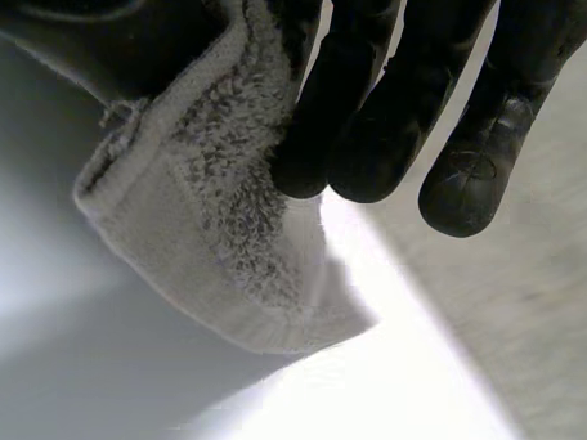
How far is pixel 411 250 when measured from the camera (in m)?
0.621

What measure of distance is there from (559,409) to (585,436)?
38mm

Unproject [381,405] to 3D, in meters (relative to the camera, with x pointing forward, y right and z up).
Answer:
(0.426, 0.075, -0.159)

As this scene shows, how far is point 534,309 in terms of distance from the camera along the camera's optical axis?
0.564 m

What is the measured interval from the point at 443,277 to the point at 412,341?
0.373 ft

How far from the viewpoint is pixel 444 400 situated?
0.502 meters

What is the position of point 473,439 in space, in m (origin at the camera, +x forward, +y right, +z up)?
(0.496, 0.180, -0.220)

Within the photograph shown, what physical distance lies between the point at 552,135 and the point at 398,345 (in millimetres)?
278

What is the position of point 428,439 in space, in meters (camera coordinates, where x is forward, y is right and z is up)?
(0.443, 0.120, -0.196)

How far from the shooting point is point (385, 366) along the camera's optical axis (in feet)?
1.521

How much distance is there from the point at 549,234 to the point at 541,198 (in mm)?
40

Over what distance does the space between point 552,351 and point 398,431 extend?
0.248m

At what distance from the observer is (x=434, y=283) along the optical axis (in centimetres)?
61.2

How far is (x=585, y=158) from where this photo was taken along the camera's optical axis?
527 millimetres

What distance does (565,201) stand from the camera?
539 mm

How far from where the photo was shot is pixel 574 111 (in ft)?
1.729

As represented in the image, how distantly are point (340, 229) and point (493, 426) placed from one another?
274 millimetres

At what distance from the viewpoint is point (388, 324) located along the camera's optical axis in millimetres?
510
